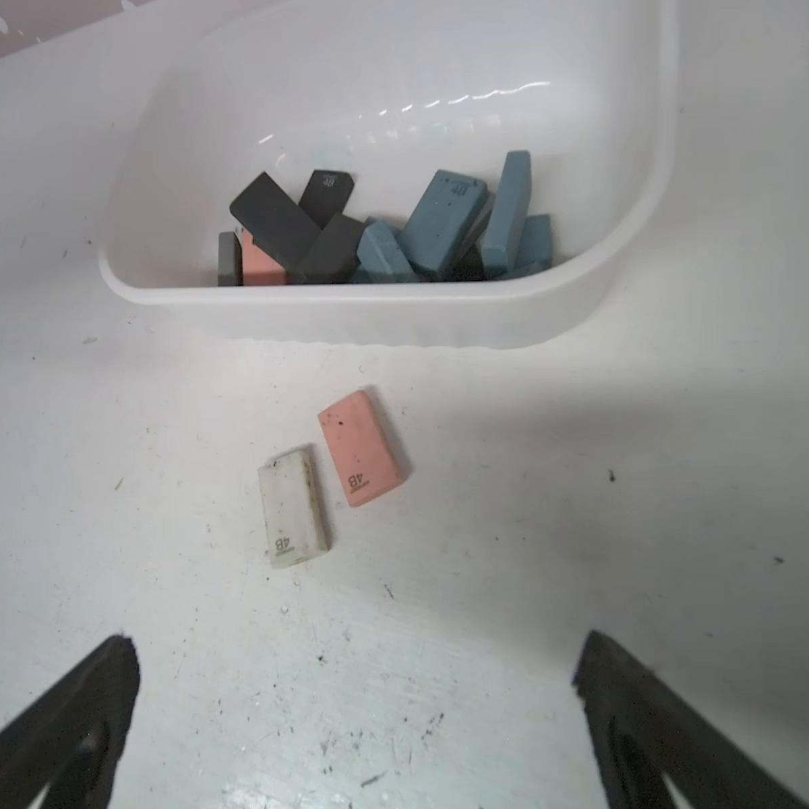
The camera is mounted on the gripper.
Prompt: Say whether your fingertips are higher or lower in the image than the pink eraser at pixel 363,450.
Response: lower

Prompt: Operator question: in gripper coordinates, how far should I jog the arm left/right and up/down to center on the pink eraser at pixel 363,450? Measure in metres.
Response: 0.003 meters right, then 0.020 meters down

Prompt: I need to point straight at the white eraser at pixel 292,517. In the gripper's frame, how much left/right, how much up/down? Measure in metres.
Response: 0.029 meters left, then 0.047 meters down

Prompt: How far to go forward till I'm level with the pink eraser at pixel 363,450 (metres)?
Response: about 0.108 meters

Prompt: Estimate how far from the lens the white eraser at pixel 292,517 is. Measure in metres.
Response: about 0.203 meters

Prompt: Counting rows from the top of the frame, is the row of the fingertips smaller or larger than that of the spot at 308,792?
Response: smaller

